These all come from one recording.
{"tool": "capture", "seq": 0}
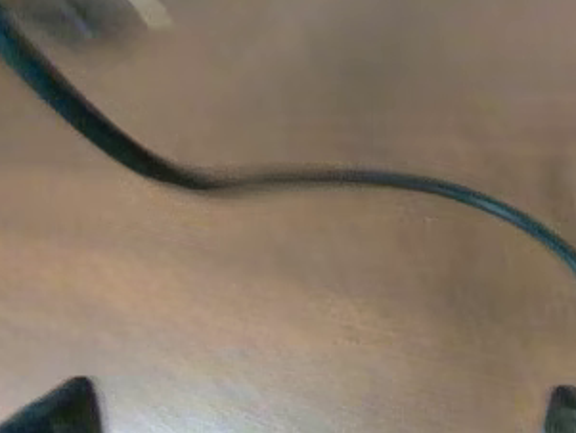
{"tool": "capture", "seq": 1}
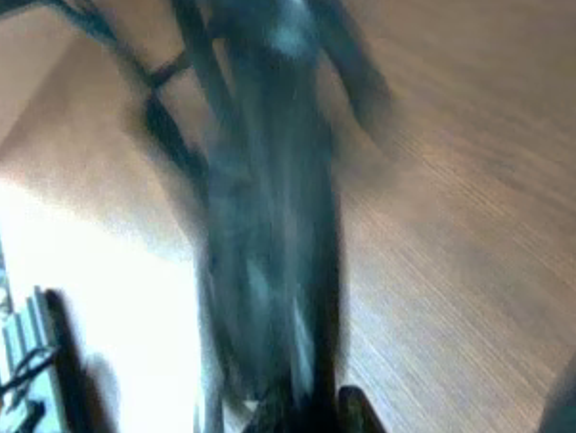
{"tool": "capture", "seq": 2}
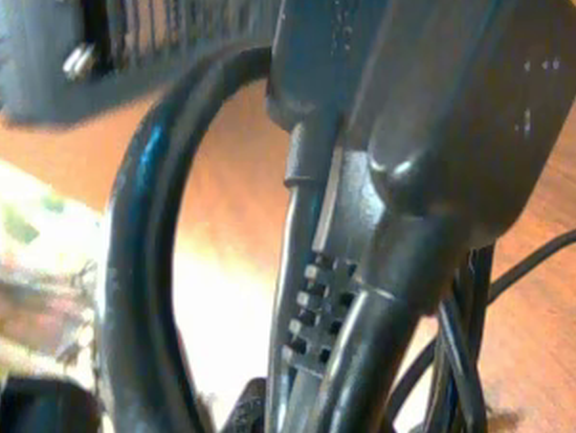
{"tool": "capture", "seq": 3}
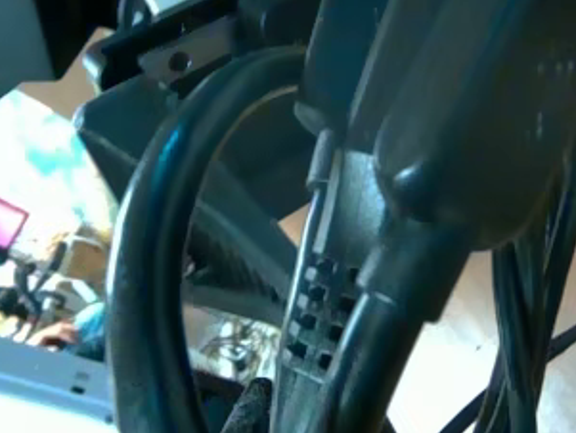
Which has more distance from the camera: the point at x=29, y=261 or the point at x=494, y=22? the point at x=29, y=261
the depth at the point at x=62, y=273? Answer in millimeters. ~2435 millimetres
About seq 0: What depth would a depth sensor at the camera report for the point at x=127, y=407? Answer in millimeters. ~312 millimetres
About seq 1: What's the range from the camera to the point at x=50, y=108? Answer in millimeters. ~789 millimetres
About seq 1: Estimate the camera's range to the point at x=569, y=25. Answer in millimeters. ~319 millimetres
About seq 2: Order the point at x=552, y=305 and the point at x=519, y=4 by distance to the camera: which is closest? the point at x=519, y=4
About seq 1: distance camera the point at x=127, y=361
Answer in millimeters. ~475 millimetres
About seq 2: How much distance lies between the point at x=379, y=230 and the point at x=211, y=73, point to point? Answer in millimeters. ~35 millimetres
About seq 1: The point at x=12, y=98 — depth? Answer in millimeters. ~833 millimetres
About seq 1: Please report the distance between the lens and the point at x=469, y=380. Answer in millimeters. ~286 millimetres
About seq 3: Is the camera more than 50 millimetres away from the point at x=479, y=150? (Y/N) Y
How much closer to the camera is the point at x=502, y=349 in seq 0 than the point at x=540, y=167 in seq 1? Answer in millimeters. 89 millimetres
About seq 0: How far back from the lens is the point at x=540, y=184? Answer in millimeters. ~221 millimetres
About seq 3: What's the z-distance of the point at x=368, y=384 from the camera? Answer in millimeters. ~72 millimetres
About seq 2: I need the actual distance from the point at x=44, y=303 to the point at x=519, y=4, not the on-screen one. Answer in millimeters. ~2853 millimetres
